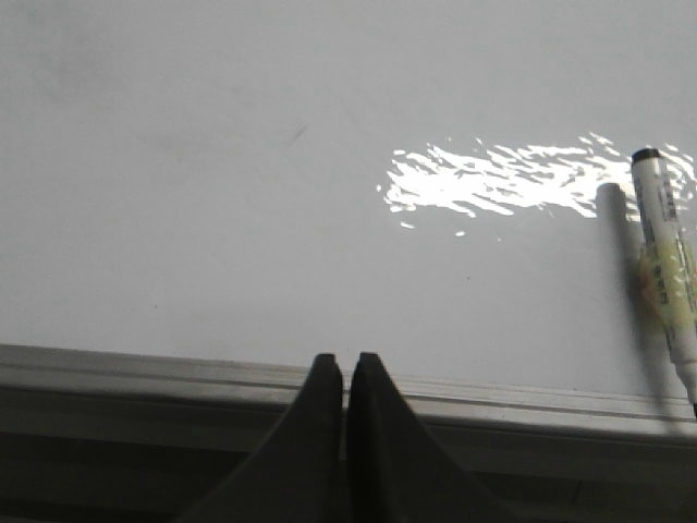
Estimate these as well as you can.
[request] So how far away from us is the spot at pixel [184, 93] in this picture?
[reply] Roughly 32.1 cm.
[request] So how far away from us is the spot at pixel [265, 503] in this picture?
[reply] Roughly 6.3 cm.
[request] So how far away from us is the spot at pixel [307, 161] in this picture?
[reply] Roughly 30.9 cm.
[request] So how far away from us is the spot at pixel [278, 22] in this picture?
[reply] Roughly 33.6 cm.
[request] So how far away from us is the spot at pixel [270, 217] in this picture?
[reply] Roughly 29.9 cm.
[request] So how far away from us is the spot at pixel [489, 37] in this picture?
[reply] Roughly 33.3 cm.
